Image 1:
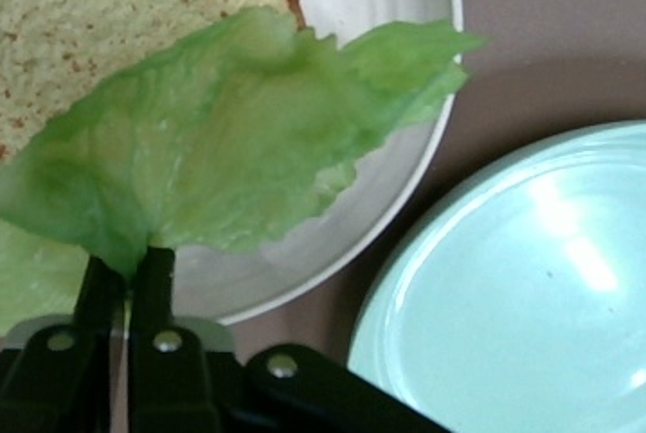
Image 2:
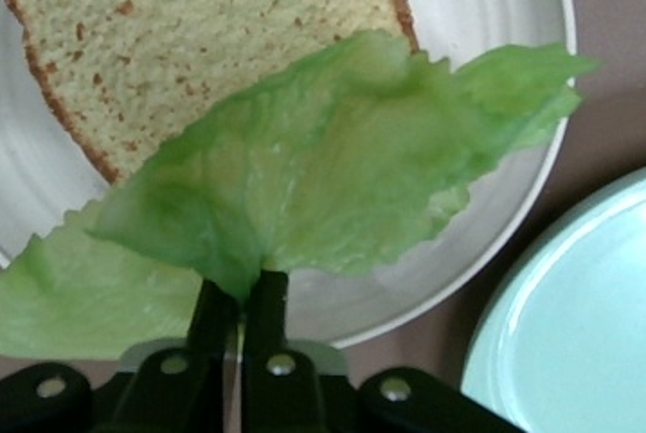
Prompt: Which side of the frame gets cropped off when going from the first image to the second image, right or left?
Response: right

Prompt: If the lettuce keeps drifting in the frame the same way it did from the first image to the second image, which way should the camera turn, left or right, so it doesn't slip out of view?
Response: right

